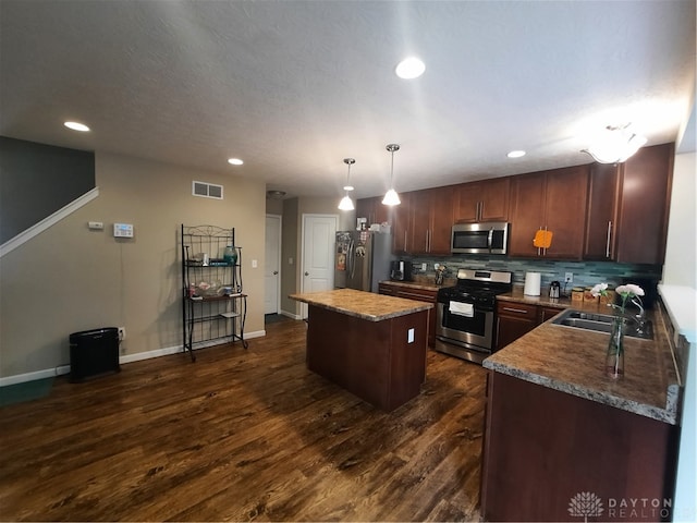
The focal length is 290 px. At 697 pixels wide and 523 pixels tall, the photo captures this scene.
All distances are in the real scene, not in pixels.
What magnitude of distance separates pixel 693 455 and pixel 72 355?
441 centimetres

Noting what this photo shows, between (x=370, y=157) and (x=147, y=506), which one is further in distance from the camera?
(x=370, y=157)

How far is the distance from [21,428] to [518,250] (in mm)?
4993

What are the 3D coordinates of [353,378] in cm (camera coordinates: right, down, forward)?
(5, 113, 276)

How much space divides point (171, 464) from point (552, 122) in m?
3.59

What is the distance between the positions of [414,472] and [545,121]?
2.65m

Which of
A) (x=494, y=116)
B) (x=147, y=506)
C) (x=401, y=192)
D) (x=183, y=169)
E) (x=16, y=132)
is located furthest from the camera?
(x=401, y=192)

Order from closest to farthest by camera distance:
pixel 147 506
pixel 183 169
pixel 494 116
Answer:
1. pixel 147 506
2. pixel 494 116
3. pixel 183 169

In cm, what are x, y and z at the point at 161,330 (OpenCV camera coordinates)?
(-236, 88, 362)

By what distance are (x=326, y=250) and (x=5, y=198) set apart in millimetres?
4144

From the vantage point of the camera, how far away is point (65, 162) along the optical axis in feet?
11.5

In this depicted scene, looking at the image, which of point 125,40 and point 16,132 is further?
point 16,132

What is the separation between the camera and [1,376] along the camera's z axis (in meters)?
2.78

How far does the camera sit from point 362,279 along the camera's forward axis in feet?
15.9

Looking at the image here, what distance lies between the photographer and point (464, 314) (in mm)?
3701

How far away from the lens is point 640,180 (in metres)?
2.68

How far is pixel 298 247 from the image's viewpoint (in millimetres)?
5504

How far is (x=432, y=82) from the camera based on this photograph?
1.70 metres

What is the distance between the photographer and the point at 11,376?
9.22 ft

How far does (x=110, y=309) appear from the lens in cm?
327

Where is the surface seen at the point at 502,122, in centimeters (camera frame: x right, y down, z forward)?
(118, -107, 220)

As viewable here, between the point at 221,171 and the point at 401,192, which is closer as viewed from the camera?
the point at 221,171

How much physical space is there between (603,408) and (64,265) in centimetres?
449
